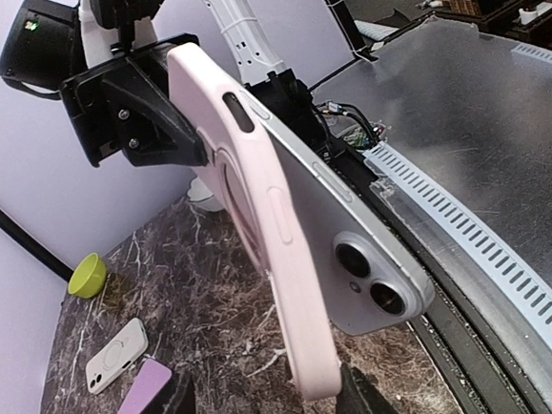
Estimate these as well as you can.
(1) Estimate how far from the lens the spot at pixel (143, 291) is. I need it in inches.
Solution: 21.7 inches
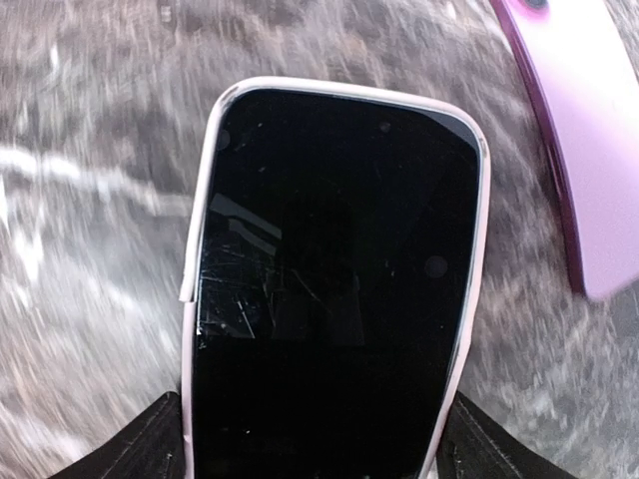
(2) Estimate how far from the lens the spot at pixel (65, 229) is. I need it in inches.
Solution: 3.6 inches
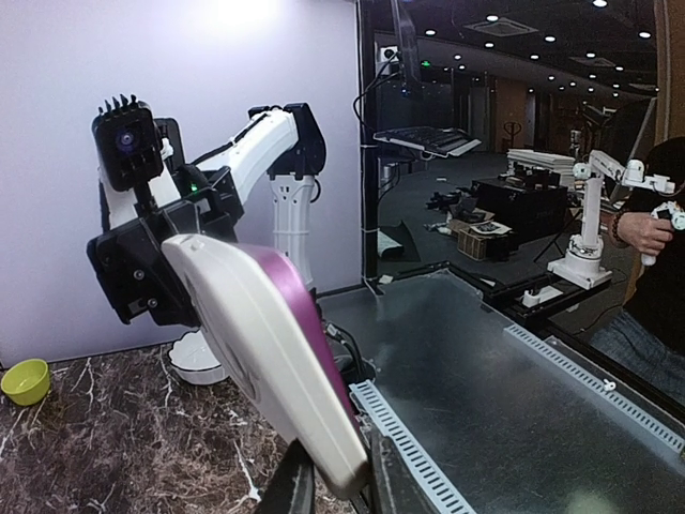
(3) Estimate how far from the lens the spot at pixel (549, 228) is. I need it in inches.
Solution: 135.8 inches
